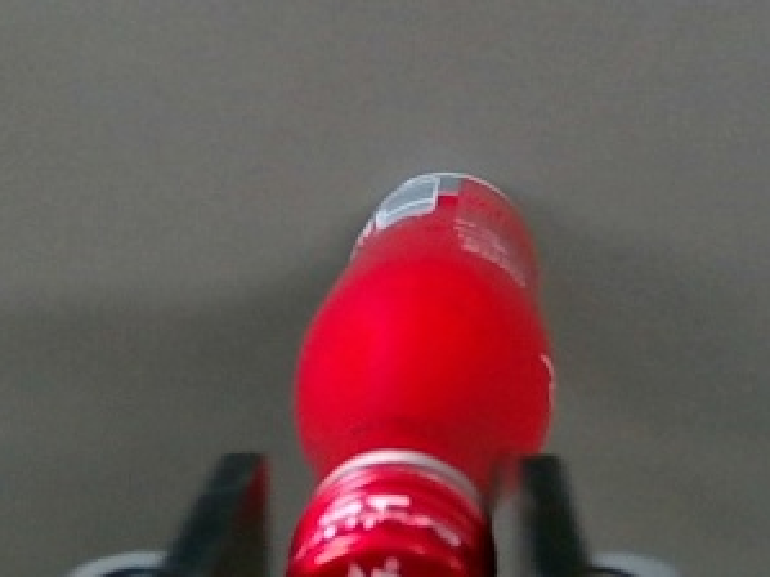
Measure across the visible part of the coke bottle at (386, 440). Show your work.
Real size ≈ 3.8 cm
Endpoints: (300, 435), (532, 451)
Size in pixels = sqrt((532 - 300)^2 + (451 - 435)^2) = 233 px
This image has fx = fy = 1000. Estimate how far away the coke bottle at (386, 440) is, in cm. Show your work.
Distance = focal length * real size / size in pixels = 1000 * 3.8 / 233 = 16.3 cm
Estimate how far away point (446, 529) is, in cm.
12.1
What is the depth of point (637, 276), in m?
0.307
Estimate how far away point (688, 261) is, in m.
0.306
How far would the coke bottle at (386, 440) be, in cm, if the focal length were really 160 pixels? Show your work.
Distance = focal length * real size / size in pixels = 160 * 3.8 / 233 = 2.6 cm
